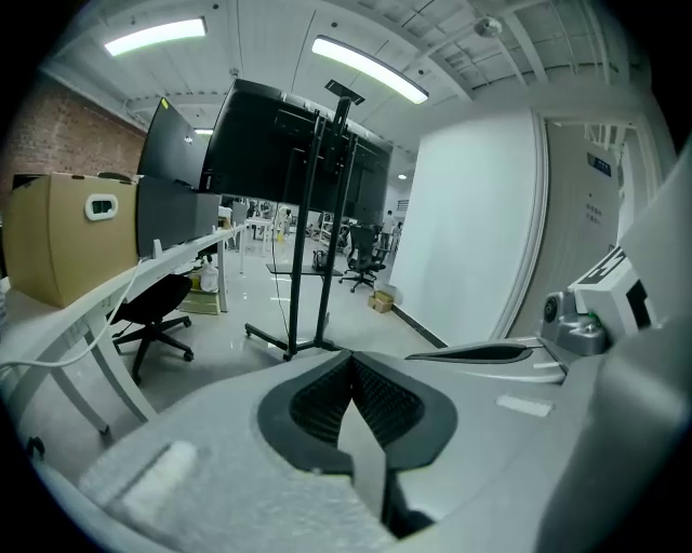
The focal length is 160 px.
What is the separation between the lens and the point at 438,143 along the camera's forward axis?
144.8cm

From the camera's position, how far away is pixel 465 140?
115.5cm

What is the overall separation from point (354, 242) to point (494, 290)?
187.1 cm

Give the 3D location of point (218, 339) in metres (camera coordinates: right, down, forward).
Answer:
(-0.921, 0.479, 0.952)

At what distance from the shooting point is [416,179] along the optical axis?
1.787m

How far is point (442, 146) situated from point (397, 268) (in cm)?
157.3

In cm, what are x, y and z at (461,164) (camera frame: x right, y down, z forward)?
(113.4, -108.3, 124.6)

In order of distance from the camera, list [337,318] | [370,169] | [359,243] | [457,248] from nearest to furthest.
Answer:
[370,169], [457,248], [337,318], [359,243]

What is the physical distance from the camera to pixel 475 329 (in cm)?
112.1

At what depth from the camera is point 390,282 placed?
83.83 inches

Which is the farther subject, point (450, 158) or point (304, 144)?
point (450, 158)

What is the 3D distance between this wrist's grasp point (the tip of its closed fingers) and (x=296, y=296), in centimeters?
81.6

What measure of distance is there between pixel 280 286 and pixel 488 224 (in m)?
2.347

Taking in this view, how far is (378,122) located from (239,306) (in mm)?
3288

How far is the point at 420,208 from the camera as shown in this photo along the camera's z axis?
1.744m

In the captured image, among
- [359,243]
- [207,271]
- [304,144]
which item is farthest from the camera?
[359,243]

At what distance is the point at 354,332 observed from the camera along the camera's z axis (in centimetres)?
146.9

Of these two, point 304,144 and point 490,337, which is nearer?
point 304,144

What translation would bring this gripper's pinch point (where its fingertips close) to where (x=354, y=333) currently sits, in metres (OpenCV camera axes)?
(0.058, 0.498, 1.339)

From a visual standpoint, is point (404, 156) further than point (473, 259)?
Yes

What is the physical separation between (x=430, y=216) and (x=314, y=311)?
1.623 metres

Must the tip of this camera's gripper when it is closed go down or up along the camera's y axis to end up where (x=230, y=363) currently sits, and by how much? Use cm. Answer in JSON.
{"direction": "down", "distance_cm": 50.8}

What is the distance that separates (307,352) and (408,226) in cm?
176.0

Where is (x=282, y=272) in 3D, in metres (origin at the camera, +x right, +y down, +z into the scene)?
(-0.339, -0.004, 0.830)

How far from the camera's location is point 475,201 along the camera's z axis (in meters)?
1.162

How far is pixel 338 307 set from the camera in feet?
6.185

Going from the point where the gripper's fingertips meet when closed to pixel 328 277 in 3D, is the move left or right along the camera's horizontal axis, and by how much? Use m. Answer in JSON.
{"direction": "left", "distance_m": 0.119}
